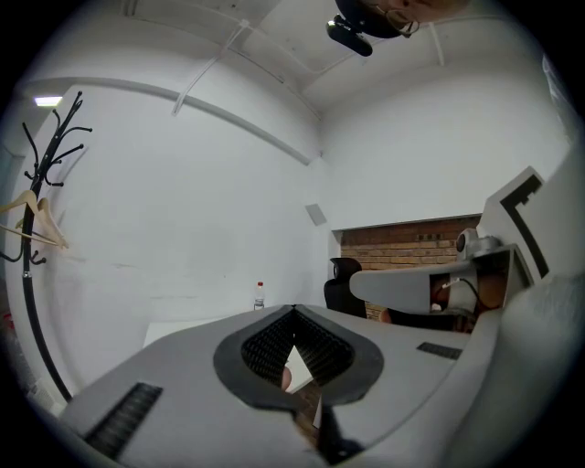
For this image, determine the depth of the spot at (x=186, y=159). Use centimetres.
The spot at (x=186, y=159) sits about 64.1 centimetres away.
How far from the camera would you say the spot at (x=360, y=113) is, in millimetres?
About 1194 millimetres.
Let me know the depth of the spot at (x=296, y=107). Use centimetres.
That's 132.5 centimetres.
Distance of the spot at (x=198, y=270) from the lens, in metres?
Roughly 0.664 metres from the viewpoint.
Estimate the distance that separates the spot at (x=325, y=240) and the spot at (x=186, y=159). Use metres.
1.256 metres or so.
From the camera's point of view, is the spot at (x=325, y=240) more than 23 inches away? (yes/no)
Yes
